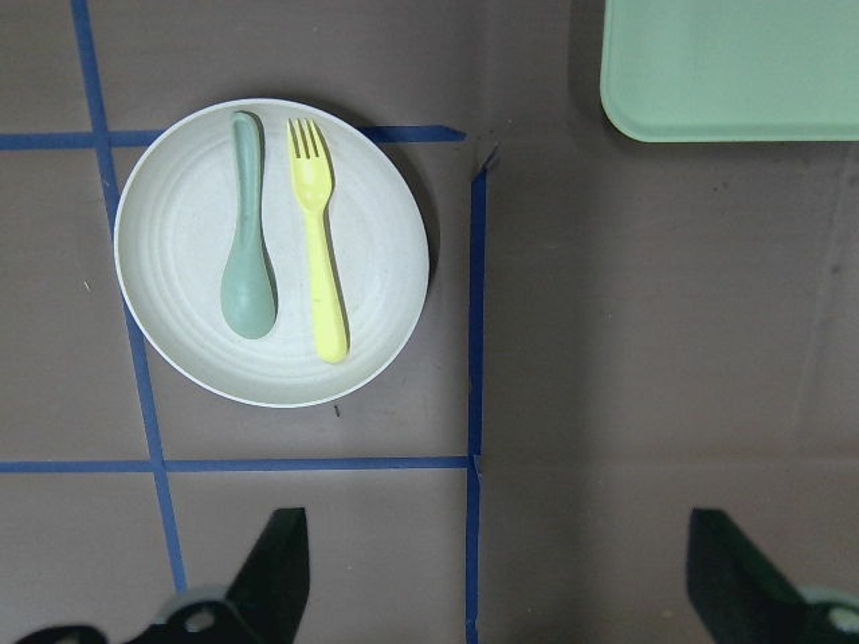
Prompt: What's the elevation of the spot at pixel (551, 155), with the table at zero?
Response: It's 0.0 inches up.

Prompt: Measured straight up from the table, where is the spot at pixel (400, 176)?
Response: Its height is 0.6 inches.

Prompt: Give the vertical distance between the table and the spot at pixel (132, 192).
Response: It's 0.8 inches up.

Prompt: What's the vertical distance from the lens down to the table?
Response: It's 16.4 inches up.

